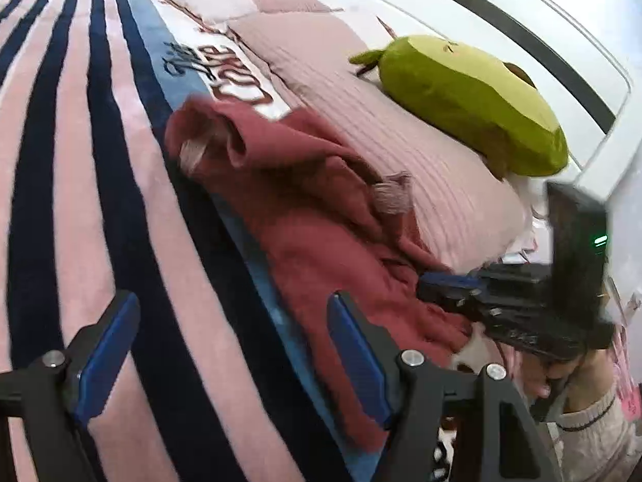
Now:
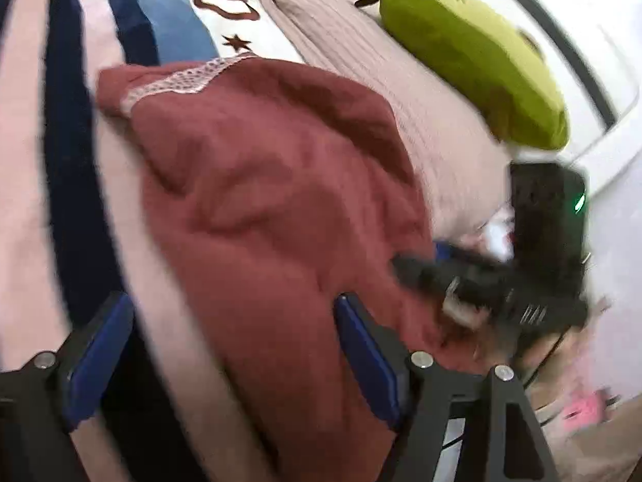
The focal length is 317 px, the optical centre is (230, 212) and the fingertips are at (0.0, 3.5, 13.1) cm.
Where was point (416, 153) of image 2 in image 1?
[419, 205]
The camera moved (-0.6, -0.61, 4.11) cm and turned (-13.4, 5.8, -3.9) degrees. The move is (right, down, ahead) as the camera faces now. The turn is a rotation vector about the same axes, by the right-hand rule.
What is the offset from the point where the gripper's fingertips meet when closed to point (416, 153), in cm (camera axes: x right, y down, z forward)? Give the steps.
In image 1: (419, 205)
Lens distortion: large, but it has little effect on this depth
Corrected for the turn = (419, 205) rotated by (13.4, -5.8, 3.9) degrees = (385, 143)
Disparity in x = 385 - 416 = -31 px
Pixels from centre = 385 - 230 = 155 px
Depth = (focal length × move right - pixels from centre × move ahead) / disparity = (317 × (-0.6) - 155 × 4.11) / (-31) = (-190.2 - 637.05) / (-31) = -827.25 / (-31) = 26.7 cm
Right of the camera ≈ 18.2 cm
Down from the camera ≈ -5.8 cm
From the fingertips = (right, down, depth) - fingertips = (18.2, -5.8, 26.7) - (0.0, 3.5, 13.1) = (18.2, -9.3, 13.6) cm
Is that point where the fingertips would close? no
